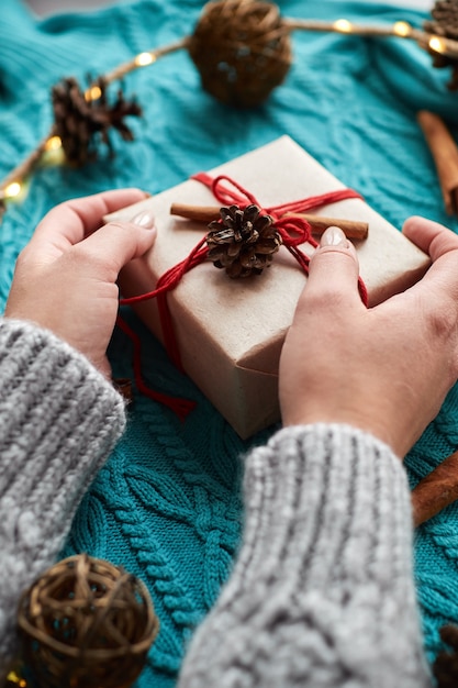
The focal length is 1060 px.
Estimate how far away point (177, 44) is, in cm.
70.1
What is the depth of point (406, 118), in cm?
66.4
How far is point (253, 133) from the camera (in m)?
0.664
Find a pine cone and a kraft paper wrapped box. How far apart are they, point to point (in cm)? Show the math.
Pine cone: pixel (88, 120), depth ≈ 63.1 cm
Kraft paper wrapped box: pixel (261, 301), depth ≈ 49.6 cm
Gap in the image plane ≈ 15.0 cm
Depth gap = 63.1 - 49.6 = 13.5 cm
Distance = √(gap in the image plane² + depth gap²) = √(15.0² + 13.5²) = 20.2 cm
